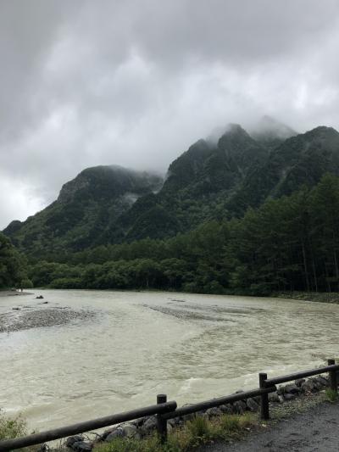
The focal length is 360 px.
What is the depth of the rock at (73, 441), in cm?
746.5
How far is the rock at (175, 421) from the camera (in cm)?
806.2
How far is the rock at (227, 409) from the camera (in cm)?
903.5
